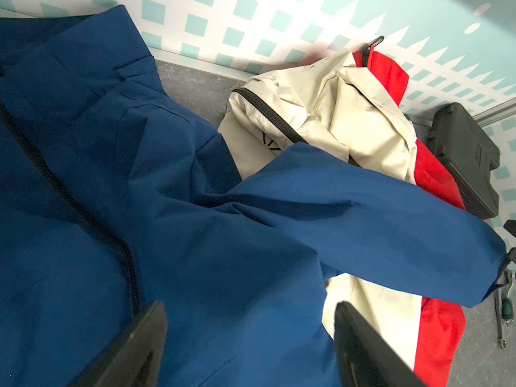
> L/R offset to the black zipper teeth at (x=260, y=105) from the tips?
Right by 16 mm
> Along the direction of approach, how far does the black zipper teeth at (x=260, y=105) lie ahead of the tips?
249 mm
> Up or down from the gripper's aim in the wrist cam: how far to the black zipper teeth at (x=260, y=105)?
Up by 31 mm
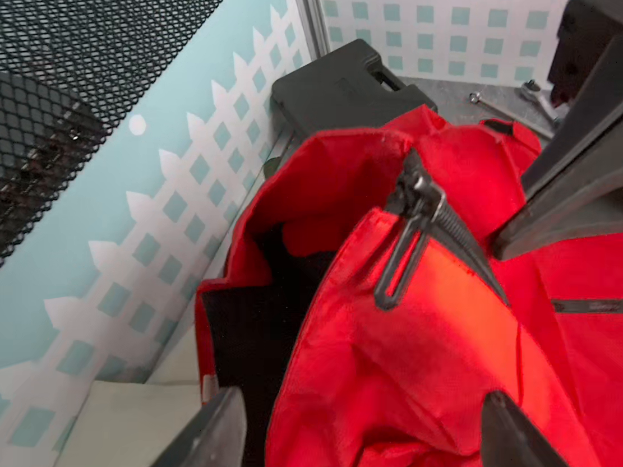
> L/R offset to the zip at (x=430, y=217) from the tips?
Right by 20 mm
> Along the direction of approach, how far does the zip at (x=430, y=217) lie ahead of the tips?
29 mm
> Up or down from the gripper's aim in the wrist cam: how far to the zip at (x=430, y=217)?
Up by 37 mm
